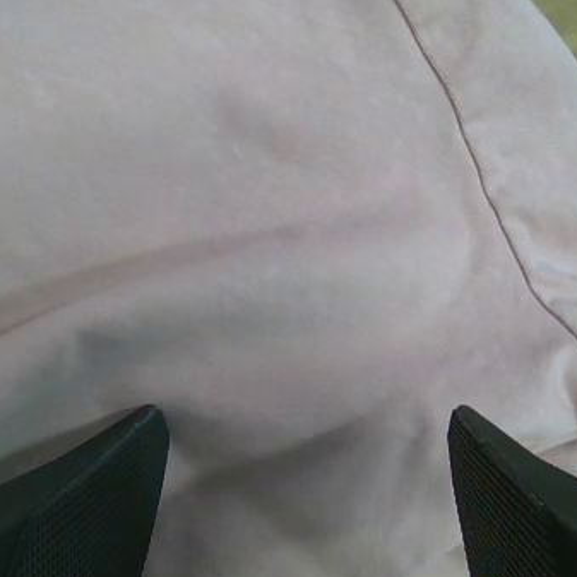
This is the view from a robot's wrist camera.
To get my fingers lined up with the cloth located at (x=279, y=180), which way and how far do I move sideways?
Left: 0.7 centimeters
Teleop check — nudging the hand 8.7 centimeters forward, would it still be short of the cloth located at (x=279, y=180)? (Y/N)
N
